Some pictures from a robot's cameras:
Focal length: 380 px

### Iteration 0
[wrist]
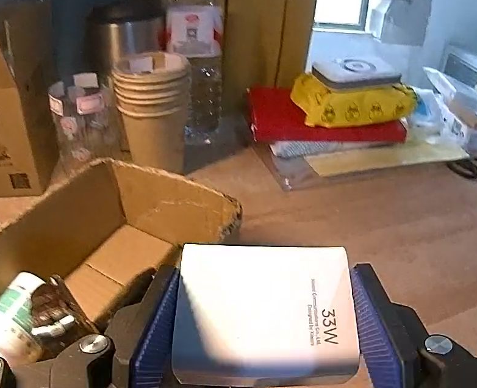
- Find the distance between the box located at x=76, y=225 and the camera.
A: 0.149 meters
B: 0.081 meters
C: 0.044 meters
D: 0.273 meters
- D
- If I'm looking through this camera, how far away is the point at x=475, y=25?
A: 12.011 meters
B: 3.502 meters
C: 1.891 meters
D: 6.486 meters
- C
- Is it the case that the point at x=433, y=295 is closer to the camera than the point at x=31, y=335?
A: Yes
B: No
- B
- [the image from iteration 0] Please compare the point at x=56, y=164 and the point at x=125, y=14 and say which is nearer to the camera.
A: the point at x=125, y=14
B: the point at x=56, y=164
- A

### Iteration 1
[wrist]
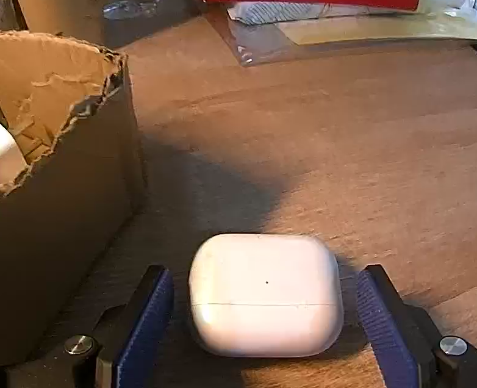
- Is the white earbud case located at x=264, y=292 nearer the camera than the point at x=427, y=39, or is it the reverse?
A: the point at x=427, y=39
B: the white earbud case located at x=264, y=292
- B
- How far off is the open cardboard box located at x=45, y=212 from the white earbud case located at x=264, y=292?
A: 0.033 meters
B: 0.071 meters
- B
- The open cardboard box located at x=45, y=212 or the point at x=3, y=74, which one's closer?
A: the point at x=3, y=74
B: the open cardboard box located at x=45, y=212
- B
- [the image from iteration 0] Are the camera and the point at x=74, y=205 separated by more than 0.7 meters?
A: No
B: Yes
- A
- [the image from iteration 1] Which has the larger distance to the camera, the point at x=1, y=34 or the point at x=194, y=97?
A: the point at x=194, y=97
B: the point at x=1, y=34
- A
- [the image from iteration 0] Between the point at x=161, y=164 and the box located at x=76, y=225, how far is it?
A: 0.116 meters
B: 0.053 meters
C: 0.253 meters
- A
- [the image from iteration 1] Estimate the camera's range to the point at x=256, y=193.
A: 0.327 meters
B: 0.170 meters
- B
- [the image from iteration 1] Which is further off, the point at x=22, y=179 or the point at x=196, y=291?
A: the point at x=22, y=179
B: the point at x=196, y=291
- B
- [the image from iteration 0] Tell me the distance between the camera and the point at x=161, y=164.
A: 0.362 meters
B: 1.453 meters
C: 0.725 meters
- A
